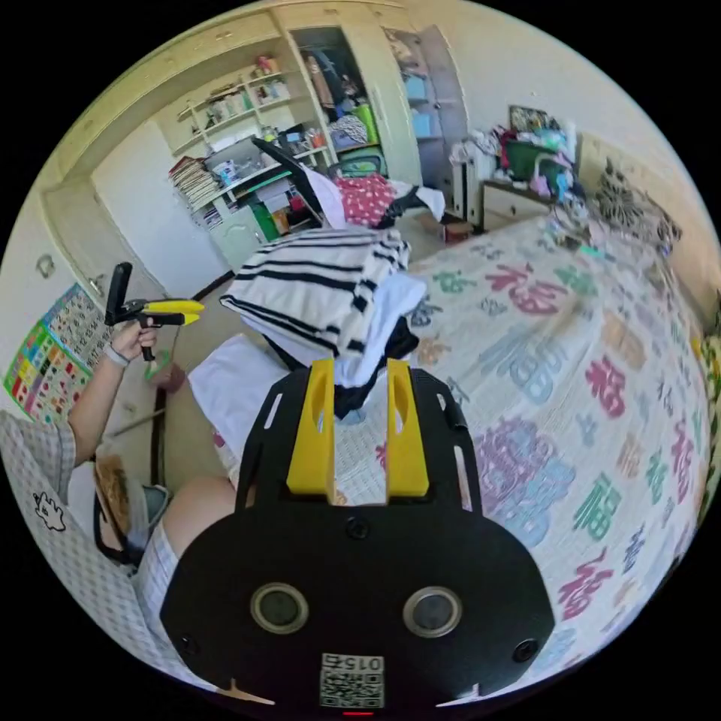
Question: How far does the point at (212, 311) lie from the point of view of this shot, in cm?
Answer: 166.8 centimetres.

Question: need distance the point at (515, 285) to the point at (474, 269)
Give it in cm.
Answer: 8.6 centimetres.

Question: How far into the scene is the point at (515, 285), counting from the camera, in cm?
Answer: 30.5 centimetres.

